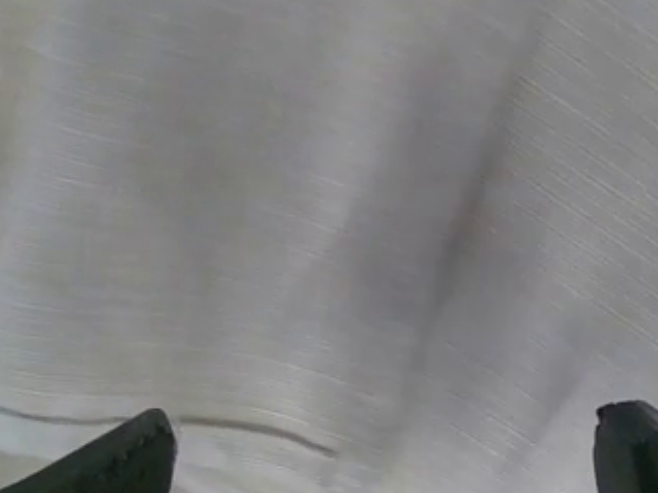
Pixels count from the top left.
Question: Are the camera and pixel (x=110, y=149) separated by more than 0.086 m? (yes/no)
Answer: yes

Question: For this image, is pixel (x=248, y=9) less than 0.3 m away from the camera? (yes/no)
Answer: yes

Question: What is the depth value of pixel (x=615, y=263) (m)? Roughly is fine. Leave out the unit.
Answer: 0.16

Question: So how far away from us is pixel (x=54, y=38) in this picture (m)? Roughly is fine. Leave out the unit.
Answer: 0.17

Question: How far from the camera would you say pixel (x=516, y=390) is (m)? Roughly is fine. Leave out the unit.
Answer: 0.17

